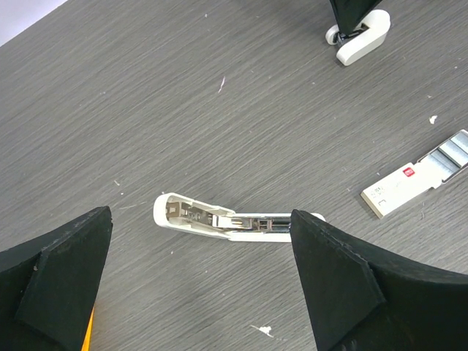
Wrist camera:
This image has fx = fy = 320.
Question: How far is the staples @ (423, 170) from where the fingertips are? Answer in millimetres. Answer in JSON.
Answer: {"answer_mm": 266}

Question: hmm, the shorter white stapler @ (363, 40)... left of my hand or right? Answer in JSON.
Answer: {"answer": "right"}

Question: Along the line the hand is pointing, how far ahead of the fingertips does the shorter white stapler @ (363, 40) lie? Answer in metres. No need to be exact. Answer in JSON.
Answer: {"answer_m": 0.26}

